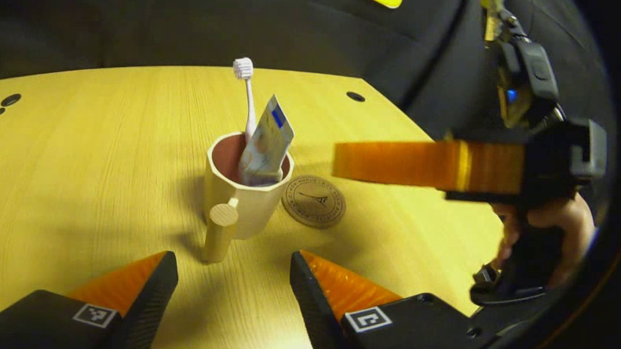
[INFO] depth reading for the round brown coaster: 34.2 cm.
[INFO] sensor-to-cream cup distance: 20.6 cm.
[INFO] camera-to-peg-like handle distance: 17.3 cm.
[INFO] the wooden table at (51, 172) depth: 19.1 cm.
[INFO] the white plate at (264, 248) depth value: Not visible.
